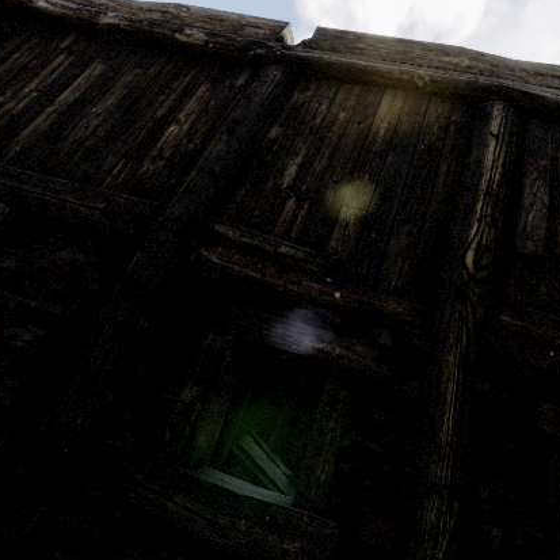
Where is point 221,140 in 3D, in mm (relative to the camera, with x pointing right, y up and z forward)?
(-530, 1318, 4102)

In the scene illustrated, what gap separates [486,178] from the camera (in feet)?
11.5

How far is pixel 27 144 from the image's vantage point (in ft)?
15.2

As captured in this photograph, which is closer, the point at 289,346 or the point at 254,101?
the point at 289,346

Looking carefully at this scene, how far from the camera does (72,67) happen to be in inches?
204

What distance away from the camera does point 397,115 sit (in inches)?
162

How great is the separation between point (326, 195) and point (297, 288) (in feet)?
3.07

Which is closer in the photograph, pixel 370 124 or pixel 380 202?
pixel 380 202

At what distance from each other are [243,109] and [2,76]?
2985 mm

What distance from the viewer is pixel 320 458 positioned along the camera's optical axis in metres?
2.83

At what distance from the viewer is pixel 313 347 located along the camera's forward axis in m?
3.14

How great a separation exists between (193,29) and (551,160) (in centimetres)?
418

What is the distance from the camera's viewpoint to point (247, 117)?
4201 mm

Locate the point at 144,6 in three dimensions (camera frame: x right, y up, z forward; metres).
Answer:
(-1.69, 3.48, 5.56)

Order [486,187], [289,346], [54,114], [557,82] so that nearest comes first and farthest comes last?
[289,346], [486,187], [557,82], [54,114]

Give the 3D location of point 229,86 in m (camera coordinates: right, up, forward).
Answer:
(-0.53, 2.10, 4.68)

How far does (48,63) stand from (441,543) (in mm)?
6101

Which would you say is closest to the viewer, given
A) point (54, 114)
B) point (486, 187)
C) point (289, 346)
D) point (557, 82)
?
point (289, 346)

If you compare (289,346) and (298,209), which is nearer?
(289,346)

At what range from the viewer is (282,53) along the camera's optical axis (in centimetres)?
467

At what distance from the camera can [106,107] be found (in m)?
4.76

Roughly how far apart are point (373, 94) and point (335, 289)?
2.26 meters

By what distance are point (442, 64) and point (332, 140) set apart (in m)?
1.56
